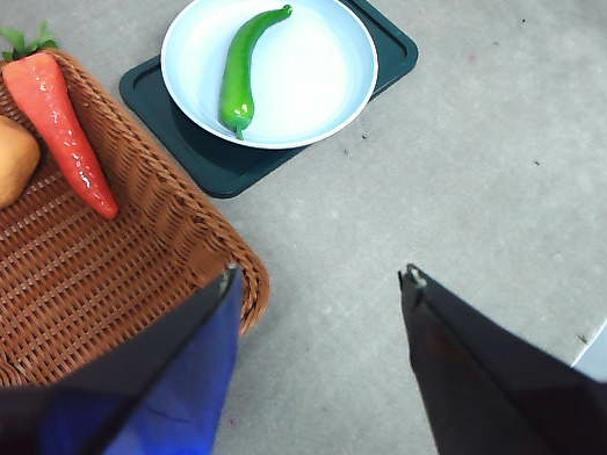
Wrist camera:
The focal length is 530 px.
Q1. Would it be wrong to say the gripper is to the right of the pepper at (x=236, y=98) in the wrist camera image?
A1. no

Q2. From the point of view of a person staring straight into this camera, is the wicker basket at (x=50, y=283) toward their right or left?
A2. right

